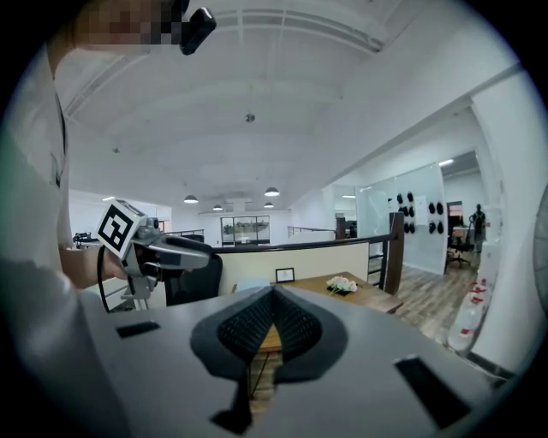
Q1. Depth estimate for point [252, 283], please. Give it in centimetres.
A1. Close to 90.1cm.

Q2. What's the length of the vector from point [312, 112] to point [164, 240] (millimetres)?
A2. 3504mm or so.

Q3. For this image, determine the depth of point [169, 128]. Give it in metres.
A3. Close to 2.236m.

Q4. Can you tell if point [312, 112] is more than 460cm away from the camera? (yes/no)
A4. No

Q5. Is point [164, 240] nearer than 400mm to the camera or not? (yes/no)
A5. Yes

